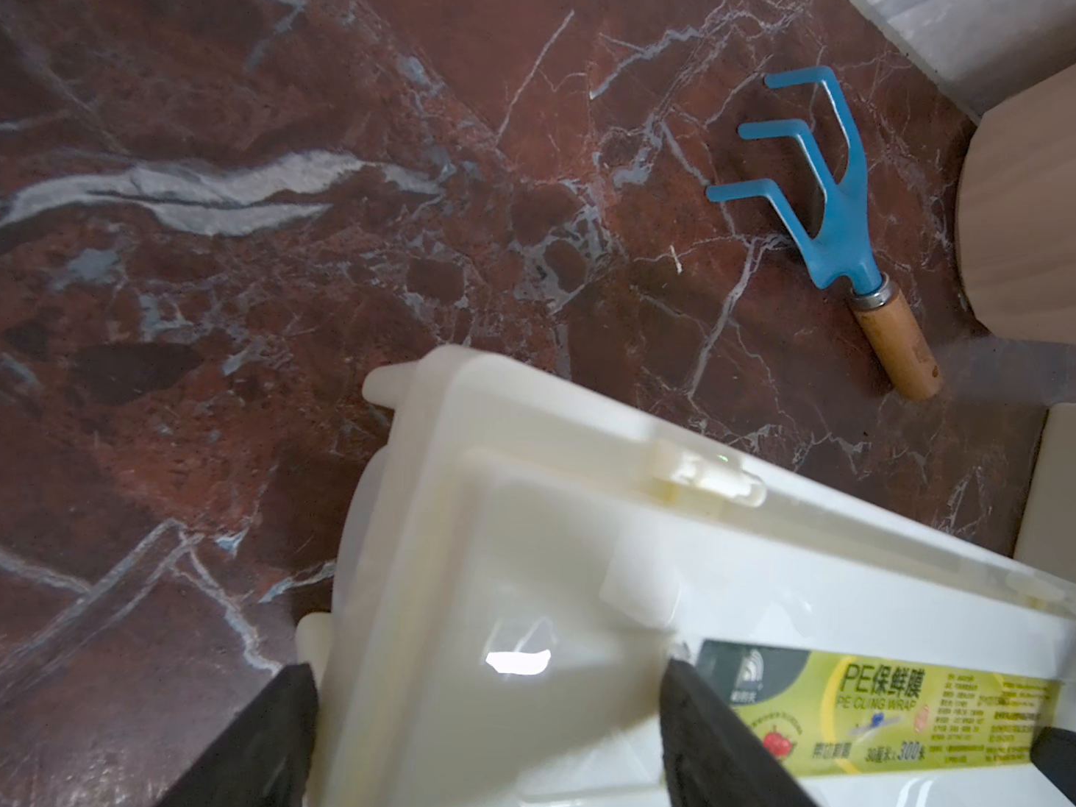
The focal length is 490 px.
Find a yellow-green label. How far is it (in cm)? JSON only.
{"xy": [874, 711], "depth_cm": 13.4}
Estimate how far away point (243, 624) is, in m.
0.146
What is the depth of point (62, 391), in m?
0.124
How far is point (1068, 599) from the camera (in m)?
0.190
